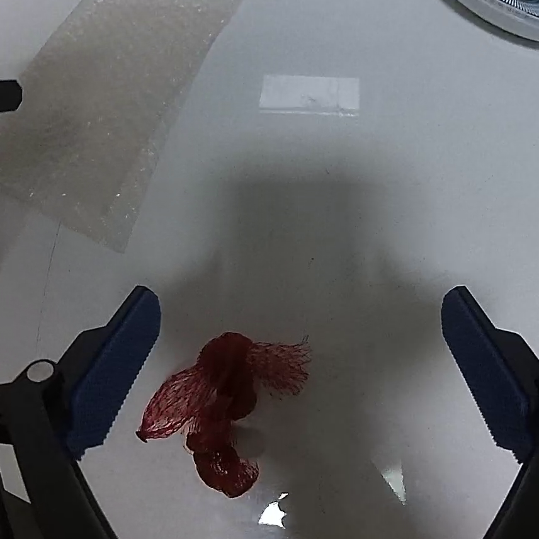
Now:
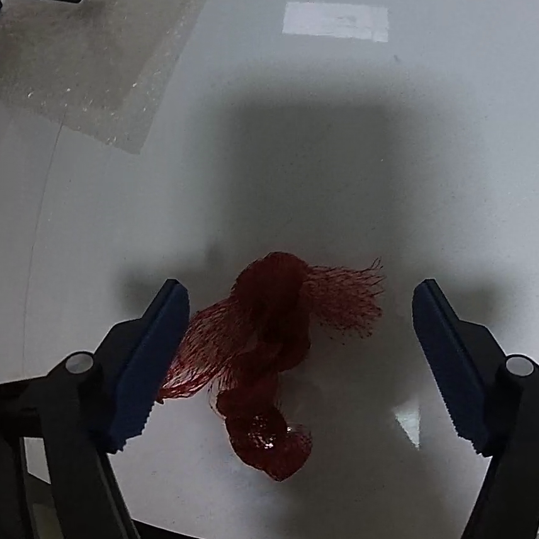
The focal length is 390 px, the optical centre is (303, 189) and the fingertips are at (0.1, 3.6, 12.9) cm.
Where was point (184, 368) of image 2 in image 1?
[162, 416]
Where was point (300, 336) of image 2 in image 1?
[247, 392]
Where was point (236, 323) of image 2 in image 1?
[201, 385]
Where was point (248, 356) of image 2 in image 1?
[210, 407]
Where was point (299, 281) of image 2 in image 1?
[245, 353]
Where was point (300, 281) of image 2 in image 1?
[246, 353]
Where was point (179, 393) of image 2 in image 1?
[158, 435]
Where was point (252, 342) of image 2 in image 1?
[212, 397]
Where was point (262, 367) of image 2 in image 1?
[220, 415]
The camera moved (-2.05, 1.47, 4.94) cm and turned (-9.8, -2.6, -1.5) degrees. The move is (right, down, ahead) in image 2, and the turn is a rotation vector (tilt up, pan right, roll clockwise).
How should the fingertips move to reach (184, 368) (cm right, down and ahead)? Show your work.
Same point in image 1: (162, 416)
Lens distortion: too large to triangulate
Depth ≈ 12.3 cm
Right of the camera ≈ -4.2 cm
Down from the camera ≈ 6.3 cm
From the fingertips = (right, down, depth) − fingertips = (-4.2, 6.3, 12.3) − (0.1, 3.6, 12.9) = (-4.3, 2.7, -0.6) cm
Is that point where the fingertips would close? no
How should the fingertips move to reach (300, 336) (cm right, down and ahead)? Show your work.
Same point in image 1: (247, 392)
Lens distortion: too large to triangulate
Depth ≈ 13.3 cm
Right of the camera ≈ -0.1 cm
Down from the camera ≈ 5.3 cm
From the fingertips = (right, down, depth) − fingertips = (-0.1, 5.3, 13.3) − (0.1, 3.6, 12.9) = (-0.2, 1.7, 0.4) cm
Is that point where the fingertips would close? maybe
